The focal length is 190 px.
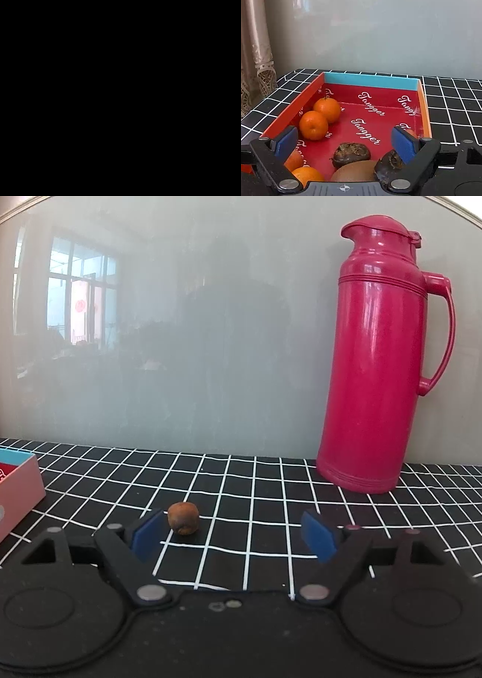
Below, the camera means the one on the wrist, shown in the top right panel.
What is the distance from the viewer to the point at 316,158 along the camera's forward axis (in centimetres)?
22.4

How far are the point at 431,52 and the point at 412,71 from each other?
2.79 inches

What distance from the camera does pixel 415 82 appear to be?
0.296 metres

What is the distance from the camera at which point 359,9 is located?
1.460ft

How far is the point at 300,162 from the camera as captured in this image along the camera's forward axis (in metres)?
0.190

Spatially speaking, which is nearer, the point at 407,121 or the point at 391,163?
the point at 391,163

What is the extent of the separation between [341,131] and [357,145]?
7.0 centimetres

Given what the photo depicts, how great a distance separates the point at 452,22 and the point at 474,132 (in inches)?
11.29

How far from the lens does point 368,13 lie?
0.445 m

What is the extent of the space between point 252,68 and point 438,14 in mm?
532

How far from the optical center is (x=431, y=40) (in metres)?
0.444

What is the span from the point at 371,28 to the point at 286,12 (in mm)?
255

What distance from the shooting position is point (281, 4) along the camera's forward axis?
47.1cm

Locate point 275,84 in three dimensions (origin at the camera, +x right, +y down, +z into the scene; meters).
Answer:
(-0.255, -0.037, 0.527)

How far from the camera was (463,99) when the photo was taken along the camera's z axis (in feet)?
1.157

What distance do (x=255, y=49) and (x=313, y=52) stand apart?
6.78 inches

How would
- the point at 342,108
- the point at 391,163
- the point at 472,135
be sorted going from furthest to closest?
the point at 342,108
the point at 472,135
the point at 391,163

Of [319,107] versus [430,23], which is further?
[430,23]

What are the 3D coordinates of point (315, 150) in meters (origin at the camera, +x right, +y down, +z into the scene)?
(-0.059, 0.069, 0.234)

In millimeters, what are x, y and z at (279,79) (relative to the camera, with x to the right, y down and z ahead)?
(-248, -55, 539)

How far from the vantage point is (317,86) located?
29.9cm

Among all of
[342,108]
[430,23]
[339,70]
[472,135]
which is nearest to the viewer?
[472,135]

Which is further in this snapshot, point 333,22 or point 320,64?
point 320,64
